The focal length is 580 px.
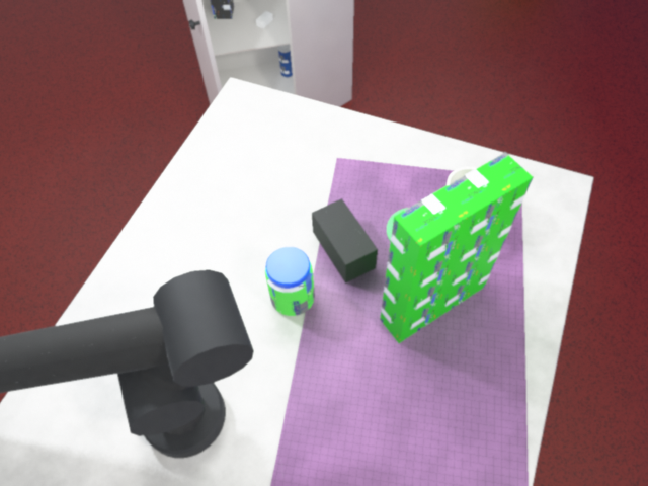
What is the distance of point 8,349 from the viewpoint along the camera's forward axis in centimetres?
71.5

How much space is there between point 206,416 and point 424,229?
1.401 feet

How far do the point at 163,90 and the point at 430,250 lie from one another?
6.247 ft

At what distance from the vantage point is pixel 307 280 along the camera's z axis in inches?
35.06

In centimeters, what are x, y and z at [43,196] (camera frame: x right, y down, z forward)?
(-99.7, -16.3, 205.4)

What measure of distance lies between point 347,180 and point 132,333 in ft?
1.87

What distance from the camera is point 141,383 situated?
2.290 ft

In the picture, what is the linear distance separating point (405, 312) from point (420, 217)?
0.612 ft

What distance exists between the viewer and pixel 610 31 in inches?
96.85

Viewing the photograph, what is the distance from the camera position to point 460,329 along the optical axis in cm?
94.1

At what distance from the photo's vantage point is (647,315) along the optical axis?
5.746ft

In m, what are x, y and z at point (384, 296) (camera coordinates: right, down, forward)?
(0.092, 0.081, 0.876)

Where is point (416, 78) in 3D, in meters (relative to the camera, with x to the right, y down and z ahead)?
(0.377, -0.668, 2.333)

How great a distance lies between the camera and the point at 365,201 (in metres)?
1.08

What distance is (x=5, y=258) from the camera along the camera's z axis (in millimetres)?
1919

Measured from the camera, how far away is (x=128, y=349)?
661 millimetres
